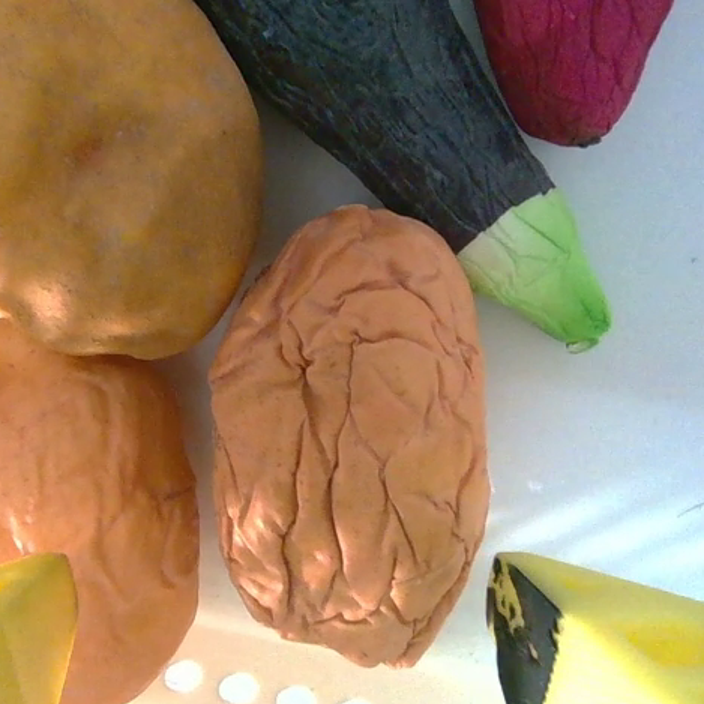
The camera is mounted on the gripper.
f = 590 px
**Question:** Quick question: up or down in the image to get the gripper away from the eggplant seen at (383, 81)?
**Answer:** Down.

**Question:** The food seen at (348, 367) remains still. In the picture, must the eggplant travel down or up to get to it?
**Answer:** Down.

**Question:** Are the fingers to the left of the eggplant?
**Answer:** Yes.

